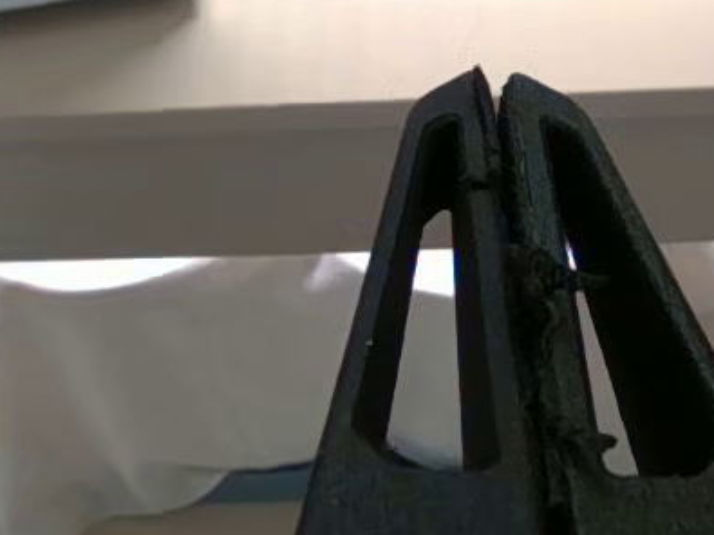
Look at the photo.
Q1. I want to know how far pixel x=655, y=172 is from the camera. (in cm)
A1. Depth: 49.8 centimetres.

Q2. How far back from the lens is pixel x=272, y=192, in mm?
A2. Roughly 519 millimetres from the viewpoint.

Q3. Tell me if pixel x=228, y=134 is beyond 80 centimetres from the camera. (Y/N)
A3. N

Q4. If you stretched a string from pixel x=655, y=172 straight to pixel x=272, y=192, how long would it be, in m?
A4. That's roughly 0.167 metres.

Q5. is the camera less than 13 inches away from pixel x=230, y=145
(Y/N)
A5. N

